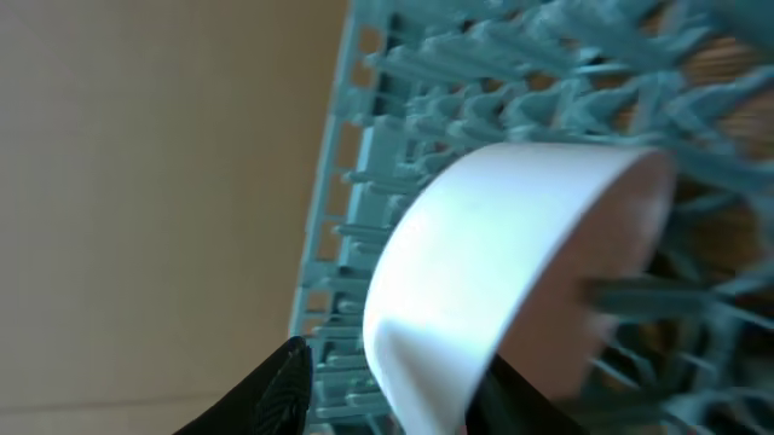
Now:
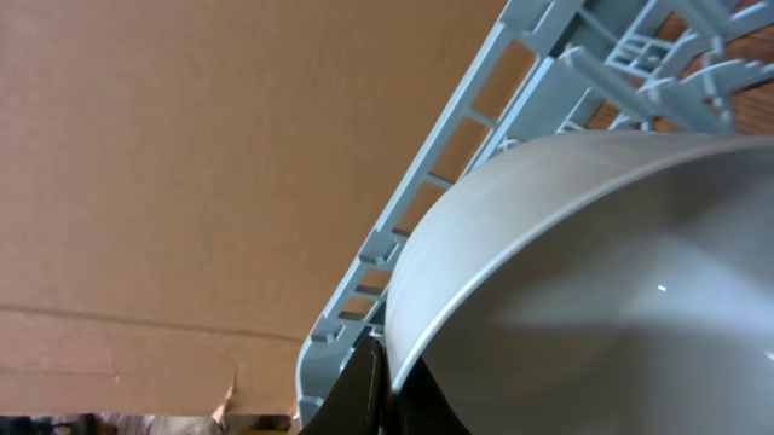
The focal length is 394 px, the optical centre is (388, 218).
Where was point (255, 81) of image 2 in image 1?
[206, 194]
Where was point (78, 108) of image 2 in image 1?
[94, 241]
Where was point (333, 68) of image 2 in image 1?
[255, 172]
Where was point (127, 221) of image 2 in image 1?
[137, 315]
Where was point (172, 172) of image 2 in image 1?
[163, 270]
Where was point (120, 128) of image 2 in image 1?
[123, 248]
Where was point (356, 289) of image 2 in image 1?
[306, 312]
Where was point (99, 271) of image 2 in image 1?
[122, 360]
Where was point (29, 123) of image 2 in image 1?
[65, 260]
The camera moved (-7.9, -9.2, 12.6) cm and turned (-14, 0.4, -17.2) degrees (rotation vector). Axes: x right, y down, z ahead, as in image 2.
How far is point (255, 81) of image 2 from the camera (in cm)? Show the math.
Match in image 1: (206, 194)
Lens distortion: small
With the camera's turn undone = (206, 194) rotated by (14, -0.4, 17.2) degrees = (222, 37)
Parallax in y = 37 − 81 = -44 px
Pixels from centre = 37 − 218 = -181 px
Depth = (focal length × move down − pixels from centre × move ahead) / parallax = (394 × (-9.2) − (-181) × 12.6) / (-44) = (-3624.8 − (-2280.6)) / (-44) = -1344.2 / (-44) = 30.6 cm
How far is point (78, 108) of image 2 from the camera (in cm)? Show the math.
Match in image 1: (94, 241)
Lens distortion: small
With the camera's turn undone = (94, 241) rotated by (14, -0.4, 17.2) degrees = (98, 51)
Parallax in y = 51 − 108 = -57 px
Pixels from centre = 51 − 218 = -167 px
Depth = (focal length × move down − pixels from centre × move ahead) / parallax = (394 × (-9.2) − (-167) × 12.6) / (-57) = (-3624.8 − (-2104.2)) / (-57) = -1520.6 / (-57) = 26.7 cm
